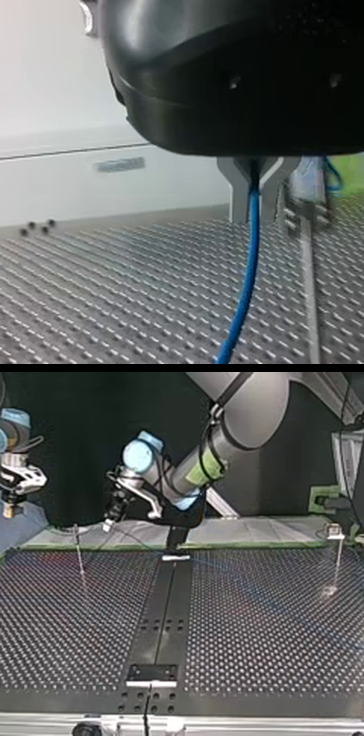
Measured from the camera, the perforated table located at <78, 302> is 0.447 metres away.
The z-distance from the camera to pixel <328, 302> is 0.384 metres.
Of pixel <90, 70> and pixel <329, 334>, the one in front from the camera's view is pixel <329, 334>.
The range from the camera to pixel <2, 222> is 1.211 metres.
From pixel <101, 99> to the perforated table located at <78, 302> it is 1.012 metres.
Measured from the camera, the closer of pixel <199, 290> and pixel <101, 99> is pixel <199, 290>.
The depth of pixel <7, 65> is 1.376 metres.
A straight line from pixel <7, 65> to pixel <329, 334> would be 1.283 metres long.
